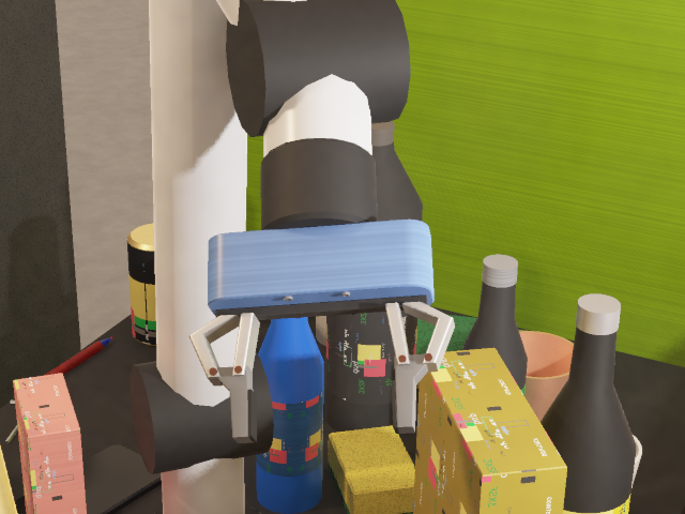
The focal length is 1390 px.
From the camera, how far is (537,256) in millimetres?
1632

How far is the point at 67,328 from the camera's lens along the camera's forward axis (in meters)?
1.871

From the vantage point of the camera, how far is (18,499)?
4.075ft

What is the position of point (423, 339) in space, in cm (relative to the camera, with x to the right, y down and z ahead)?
(8.5, 8.7, 145.8)

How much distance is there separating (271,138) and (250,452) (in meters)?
0.343

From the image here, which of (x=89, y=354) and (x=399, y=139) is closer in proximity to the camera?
(x=89, y=354)

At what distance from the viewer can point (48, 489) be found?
1043 millimetres

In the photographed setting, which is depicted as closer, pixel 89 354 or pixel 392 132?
pixel 392 132

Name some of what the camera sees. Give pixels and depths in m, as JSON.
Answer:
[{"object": "bottle", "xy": [293, 418], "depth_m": 1.199}, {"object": "sponge", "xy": [371, 471], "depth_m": 1.239}]

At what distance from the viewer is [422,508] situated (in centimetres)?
104.7

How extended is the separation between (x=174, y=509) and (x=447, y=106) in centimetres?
67.3

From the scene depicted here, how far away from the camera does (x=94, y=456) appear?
130.5cm

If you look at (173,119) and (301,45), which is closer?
(301,45)

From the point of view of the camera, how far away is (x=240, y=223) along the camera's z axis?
1003 millimetres

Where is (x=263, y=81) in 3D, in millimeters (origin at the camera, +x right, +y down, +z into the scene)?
(-47, -105, 833)

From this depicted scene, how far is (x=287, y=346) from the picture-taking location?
1.179 m

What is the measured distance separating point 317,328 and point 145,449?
452mm

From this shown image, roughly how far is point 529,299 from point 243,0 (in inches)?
34.76
